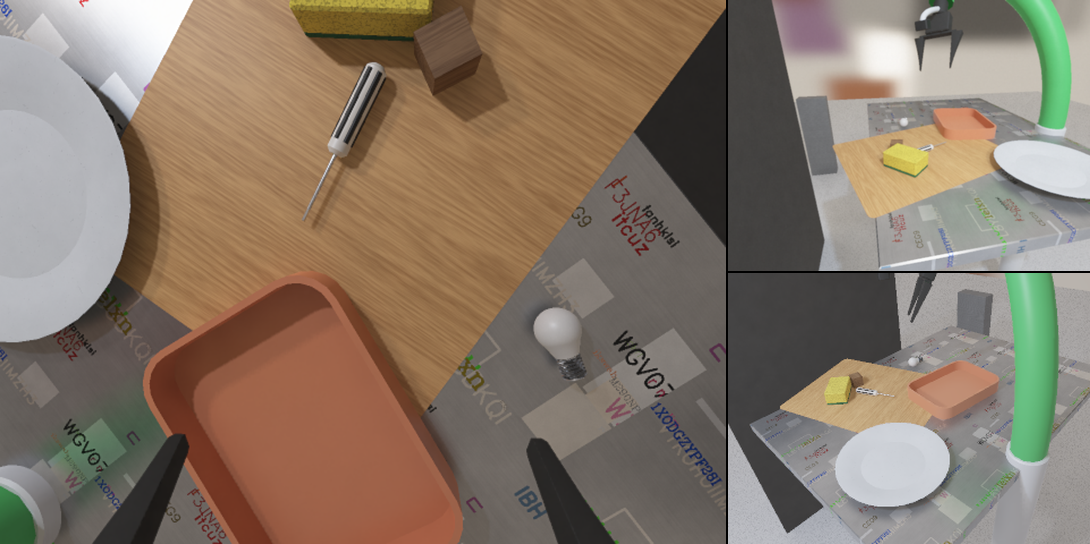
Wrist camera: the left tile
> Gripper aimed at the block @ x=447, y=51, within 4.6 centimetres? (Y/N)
N
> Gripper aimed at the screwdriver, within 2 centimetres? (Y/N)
N
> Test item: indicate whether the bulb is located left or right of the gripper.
Right
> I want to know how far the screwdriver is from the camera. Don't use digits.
Twenty-eight centimetres
